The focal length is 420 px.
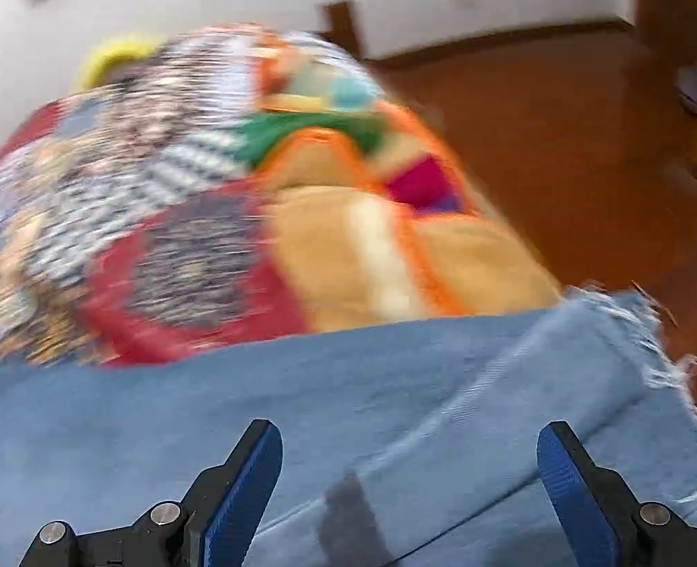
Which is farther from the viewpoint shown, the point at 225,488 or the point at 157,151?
the point at 157,151

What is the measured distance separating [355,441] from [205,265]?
18.1 centimetres

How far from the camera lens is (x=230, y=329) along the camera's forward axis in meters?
0.27

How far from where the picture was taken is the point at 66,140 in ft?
1.96

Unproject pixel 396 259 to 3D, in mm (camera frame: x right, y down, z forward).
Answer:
(27, -14, 243)

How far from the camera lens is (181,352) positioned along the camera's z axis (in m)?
0.25

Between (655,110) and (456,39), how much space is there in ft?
2.66

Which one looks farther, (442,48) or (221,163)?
(442,48)

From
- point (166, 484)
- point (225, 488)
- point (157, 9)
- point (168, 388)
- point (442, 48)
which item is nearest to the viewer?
point (225, 488)

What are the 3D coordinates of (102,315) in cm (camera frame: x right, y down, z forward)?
(-18.5, 1.9, 27.9)

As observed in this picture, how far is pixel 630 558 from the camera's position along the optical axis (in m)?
0.05

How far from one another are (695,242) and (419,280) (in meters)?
0.85

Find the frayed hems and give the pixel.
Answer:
[681, 390]

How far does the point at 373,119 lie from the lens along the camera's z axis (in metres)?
0.32

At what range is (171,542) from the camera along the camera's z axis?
0.07 meters

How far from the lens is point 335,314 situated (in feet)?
0.79

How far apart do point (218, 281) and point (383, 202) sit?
0.12 metres

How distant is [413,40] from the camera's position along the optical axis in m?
1.43
